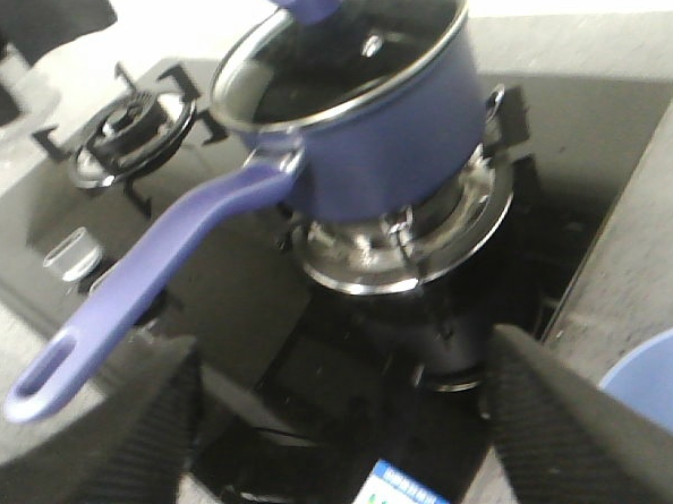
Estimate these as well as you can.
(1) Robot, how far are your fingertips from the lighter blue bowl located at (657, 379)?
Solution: 18.9 centimetres
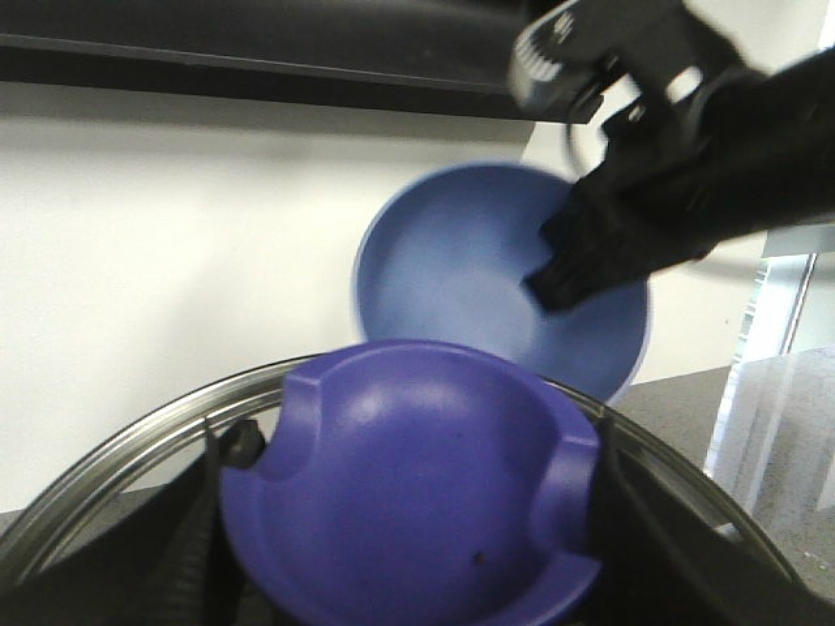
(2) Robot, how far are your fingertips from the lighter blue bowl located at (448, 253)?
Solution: 24.2 centimetres
